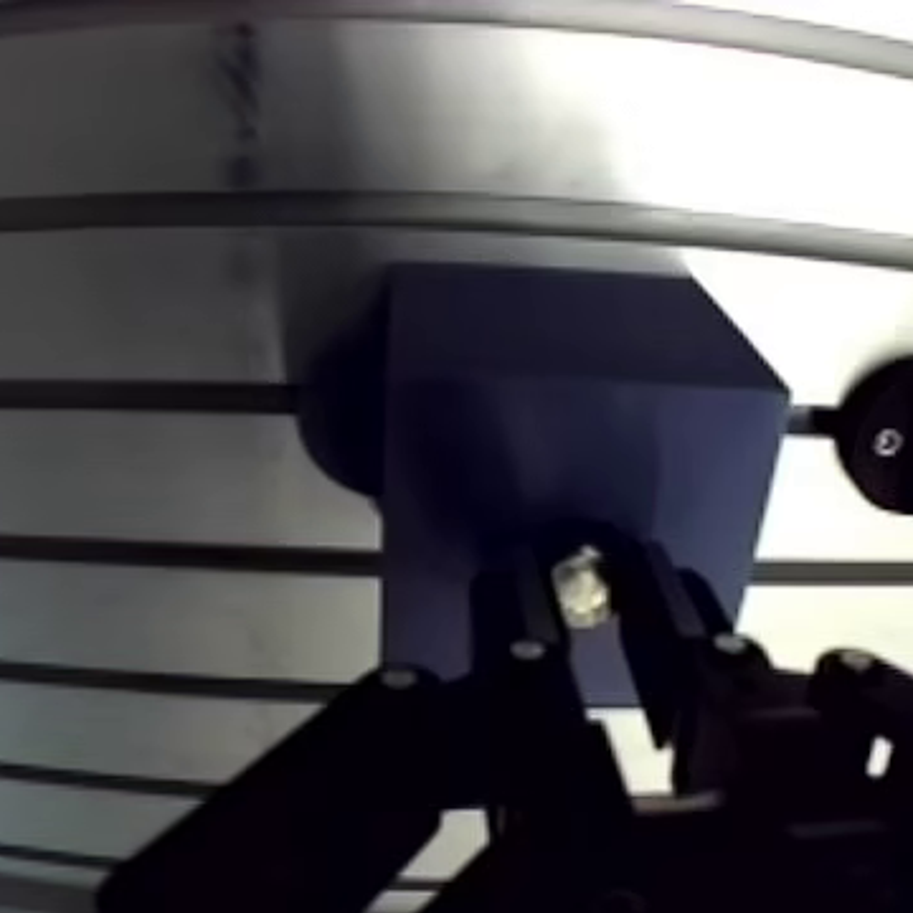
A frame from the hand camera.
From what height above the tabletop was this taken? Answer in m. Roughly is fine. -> 0.22 m
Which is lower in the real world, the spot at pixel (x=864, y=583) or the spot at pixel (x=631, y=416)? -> The spot at pixel (x=864, y=583)
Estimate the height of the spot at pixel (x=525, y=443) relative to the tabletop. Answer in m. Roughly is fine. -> 0.07 m
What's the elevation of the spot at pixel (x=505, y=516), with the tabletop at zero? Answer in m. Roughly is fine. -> 0.07 m
